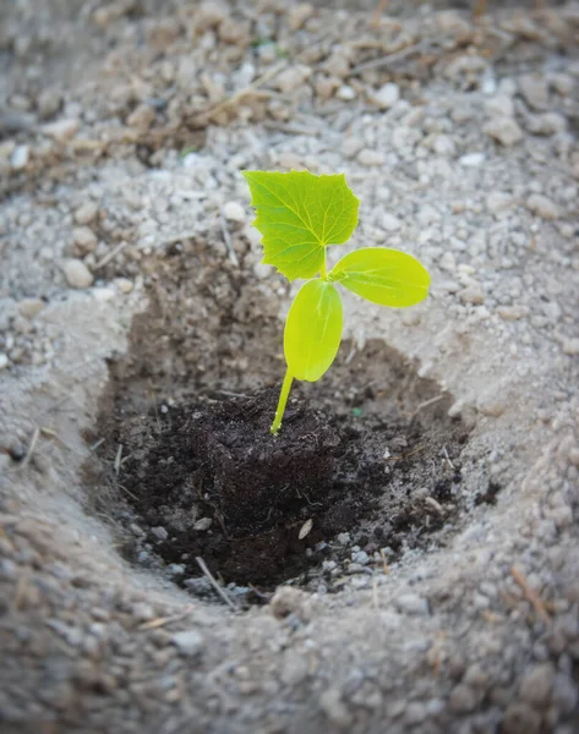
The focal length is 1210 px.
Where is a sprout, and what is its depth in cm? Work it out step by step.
Location: (302, 257)
Edge pixels: (305, 171), (324, 372)
Apparent span = sqrt((324 - 305)^2 + (372 - 171)^2) = 202 px
Real span: about 8.6 cm
Distance from the camera = focal length * real span / apparent span = 1210 * 8.6 / 202 = 51.5 cm
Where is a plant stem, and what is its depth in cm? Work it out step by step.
Location: (282, 403)
Edge pixels: (273, 434), (289, 371)
Apparent span = sqrt((289 - 273)^2 + (434 - 371)^2) = 65 px
Real span: about 3.0 cm
Distance from the camera = focal length * real span / apparent span = 1210 * 3.0 / 65 = 55.8 cm
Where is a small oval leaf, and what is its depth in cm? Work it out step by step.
Location: (313, 330)
Edge pixels: (305, 379), (322, 280)
Apparent span = sqrt((322 - 305)^2 + (379 - 280)^2) = 100 px
Real span: about 4.3 cm
Distance from the camera = focal length * real span / apparent span = 1210 * 4.3 / 100 = 52.0 cm
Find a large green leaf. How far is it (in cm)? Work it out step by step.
Location: (301, 218)
Edge pixels: (277, 173), (323, 263)
Apparent span = sqrt((323 - 277)^2 + (263 - 173)^2) = 101 px
Real span: about 4.3 cm
Distance from the camera = focal length * real span / apparent span = 1210 * 4.3 / 101 = 51.5 cm
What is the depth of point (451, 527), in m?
0.546
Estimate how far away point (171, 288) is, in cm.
64.9
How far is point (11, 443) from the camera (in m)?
0.553
